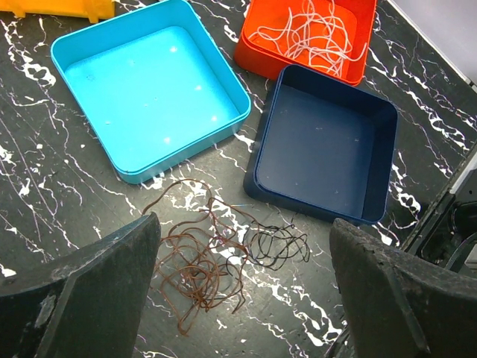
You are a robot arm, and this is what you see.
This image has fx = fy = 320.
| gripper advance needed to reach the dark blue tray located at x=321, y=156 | 25.3 centimeters |
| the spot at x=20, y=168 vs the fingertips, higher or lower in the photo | higher |
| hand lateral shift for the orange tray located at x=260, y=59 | right by 2.1 centimeters |
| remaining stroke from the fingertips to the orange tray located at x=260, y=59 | 33.7 centimeters |
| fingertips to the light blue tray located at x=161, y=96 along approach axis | 28.9 centimeters |
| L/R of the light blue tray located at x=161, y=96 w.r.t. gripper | left |
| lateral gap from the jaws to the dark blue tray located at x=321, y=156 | right by 11.3 centimeters |
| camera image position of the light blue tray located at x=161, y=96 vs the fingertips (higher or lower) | higher |
